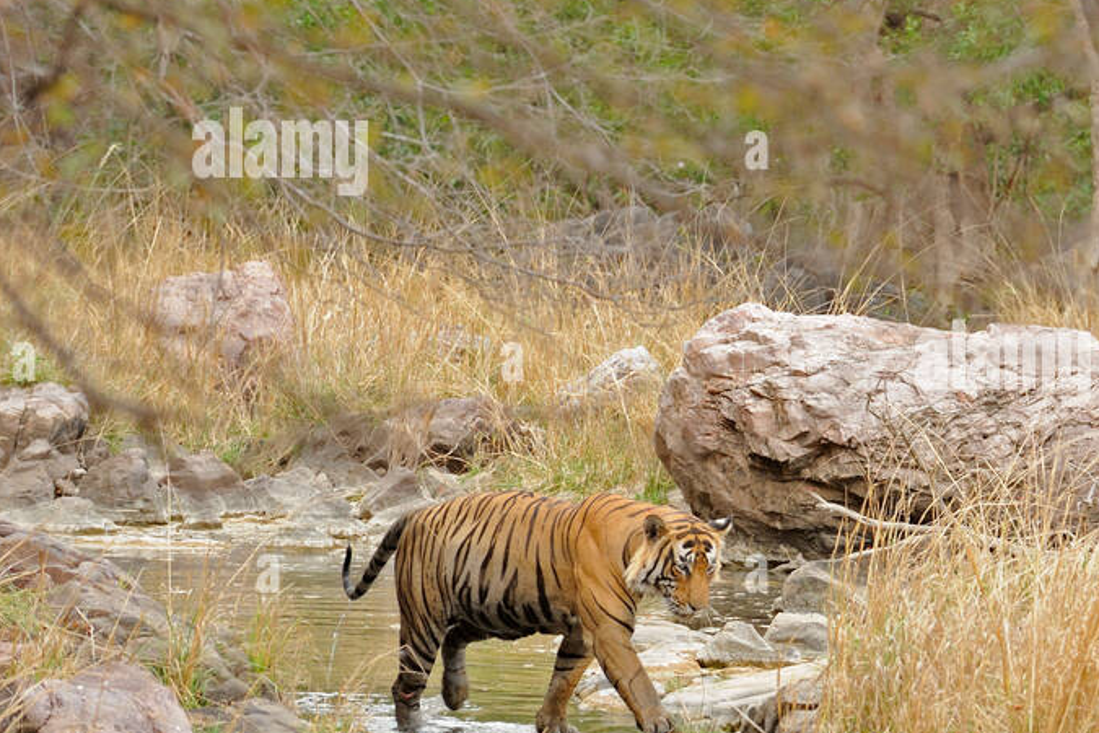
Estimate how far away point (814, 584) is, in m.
19.562
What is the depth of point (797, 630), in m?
17.437
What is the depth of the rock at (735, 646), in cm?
1685.9
